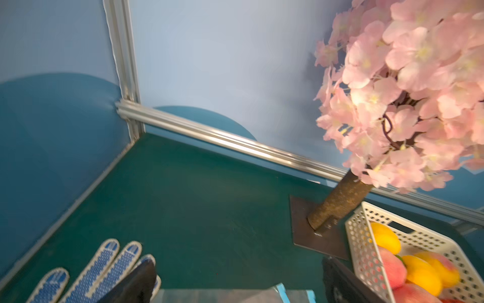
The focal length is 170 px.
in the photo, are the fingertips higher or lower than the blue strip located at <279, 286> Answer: higher
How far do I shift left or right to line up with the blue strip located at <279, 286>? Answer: right 7.7 centimeters
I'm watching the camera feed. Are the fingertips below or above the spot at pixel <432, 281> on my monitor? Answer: above
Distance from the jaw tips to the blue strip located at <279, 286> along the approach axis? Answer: around 12.4 centimeters
